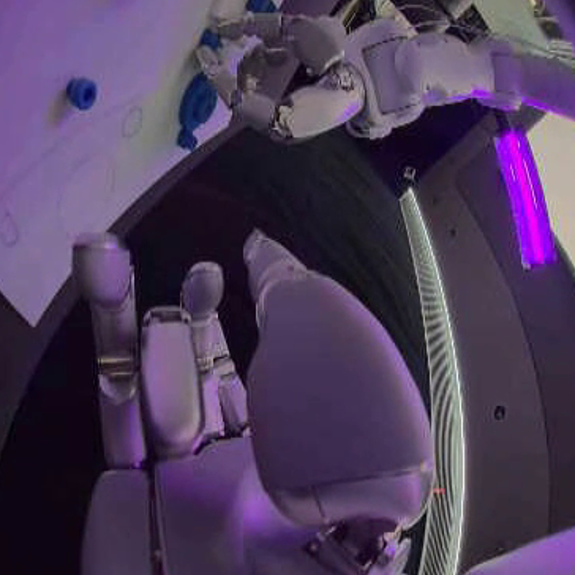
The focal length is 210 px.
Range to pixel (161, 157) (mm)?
206mm
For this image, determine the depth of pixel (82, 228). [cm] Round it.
13cm
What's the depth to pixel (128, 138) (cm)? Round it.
14cm
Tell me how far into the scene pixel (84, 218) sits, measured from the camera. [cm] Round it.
13cm
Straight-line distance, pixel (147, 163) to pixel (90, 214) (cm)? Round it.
8cm
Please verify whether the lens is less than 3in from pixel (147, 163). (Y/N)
N
